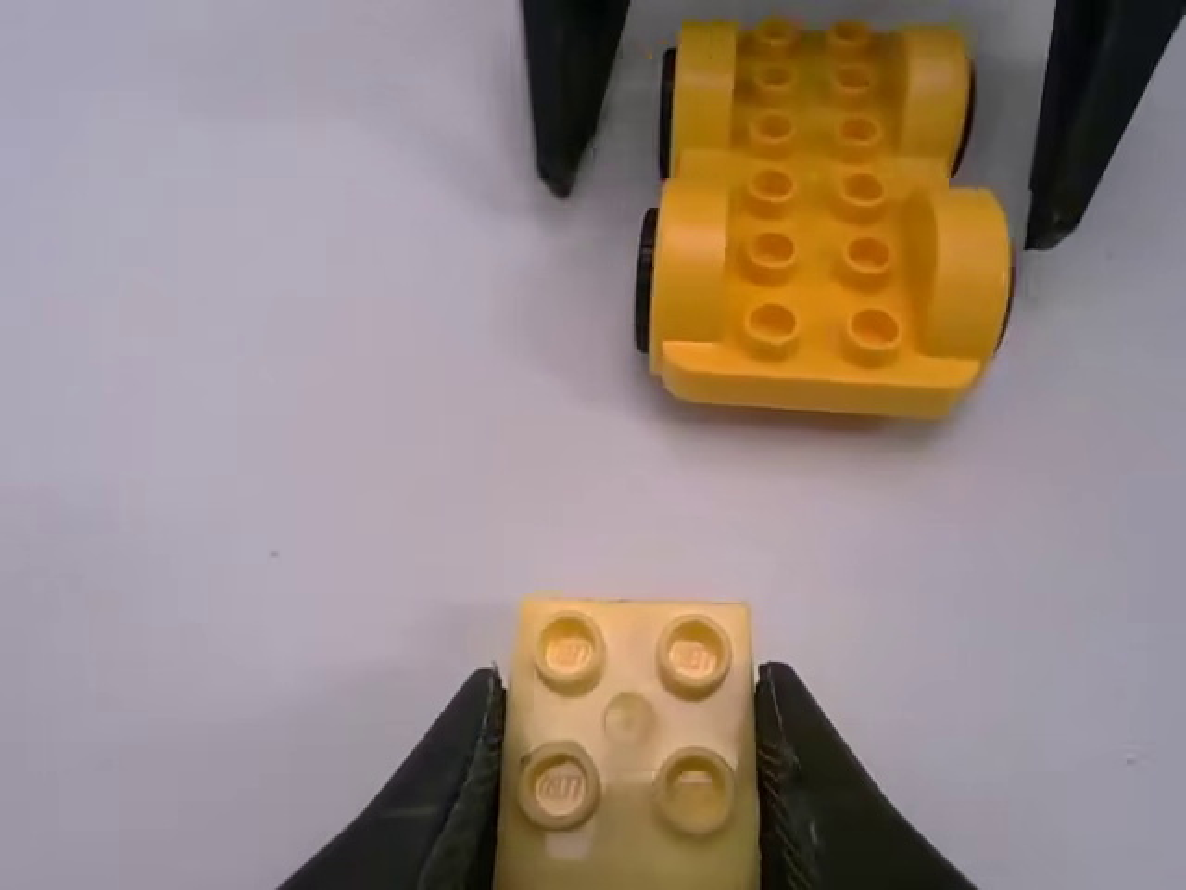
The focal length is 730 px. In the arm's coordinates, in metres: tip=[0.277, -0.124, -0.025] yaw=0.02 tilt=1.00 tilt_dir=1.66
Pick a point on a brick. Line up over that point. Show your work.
Brick: at (630, 744)
Going straight down, the gripper lands at: (625, 737)
Error right in the picture ≈ 0.003 m
Error up in the picture ≈ -0.005 m
Picture right, in the arm's axes = (cos(yaw), sin(yaw)) = (cos(0.02), sin(0.02)) = (1.000, 0.020)
Picture up, in the arm's axes = (-sin(yaw), cos(yaw)) = (-0.020, 1.000)
Move = error right × picture right + error up × picture up = 0.003 × (1.000, 0.020) + (-0.005) × (-0.020, 1.000) = (0.003, -0.005) m
New position = tip + move = (0.277, -0.124) + (0.003, -0.005) = (0.280, -0.129) m
Length of the move = √(0.003² + (-0.005)²) = 0.006 m
Lined up already (within 0.02 m)? 0.006 < 0.02, so yes
